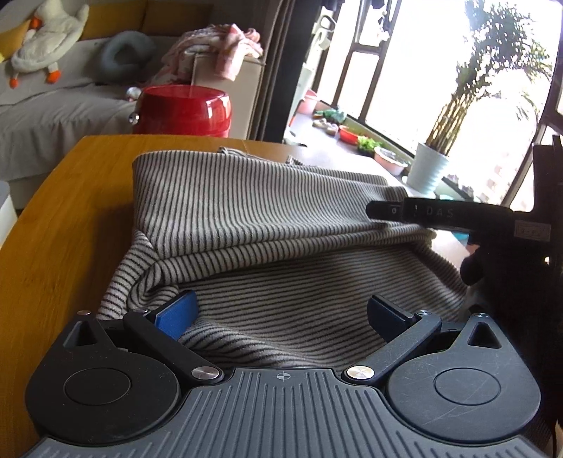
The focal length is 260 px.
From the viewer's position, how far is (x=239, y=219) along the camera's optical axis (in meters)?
0.172

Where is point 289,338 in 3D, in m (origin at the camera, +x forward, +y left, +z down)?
(0.138, -0.004, 0.059)

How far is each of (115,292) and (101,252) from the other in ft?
0.211

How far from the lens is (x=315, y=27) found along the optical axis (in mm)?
1381

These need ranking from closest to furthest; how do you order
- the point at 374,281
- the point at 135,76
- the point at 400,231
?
the point at 374,281
the point at 400,231
the point at 135,76

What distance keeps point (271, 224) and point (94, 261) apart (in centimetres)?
13.1

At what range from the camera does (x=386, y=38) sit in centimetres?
210.9

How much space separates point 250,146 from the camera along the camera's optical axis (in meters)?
0.380

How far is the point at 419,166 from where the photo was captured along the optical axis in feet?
5.500

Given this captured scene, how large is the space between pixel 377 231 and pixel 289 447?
201mm

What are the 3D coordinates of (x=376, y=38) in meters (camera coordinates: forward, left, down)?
(2.247, -1.071, -2.199)

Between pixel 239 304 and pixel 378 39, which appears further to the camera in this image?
pixel 378 39

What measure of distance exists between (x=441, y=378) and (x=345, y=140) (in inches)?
107.41

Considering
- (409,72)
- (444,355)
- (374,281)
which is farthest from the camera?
(409,72)

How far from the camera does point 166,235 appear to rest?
0.478 feet

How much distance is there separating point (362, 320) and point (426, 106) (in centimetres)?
255.8

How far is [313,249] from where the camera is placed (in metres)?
0.176

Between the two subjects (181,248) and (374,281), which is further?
(374,281)

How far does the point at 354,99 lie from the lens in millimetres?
2894

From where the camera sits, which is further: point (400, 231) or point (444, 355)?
point (400, 231)

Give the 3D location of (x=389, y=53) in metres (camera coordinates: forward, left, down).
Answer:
(2.196, -1.162, -1.946)

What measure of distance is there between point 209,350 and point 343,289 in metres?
0.097

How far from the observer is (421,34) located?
1.764 metres
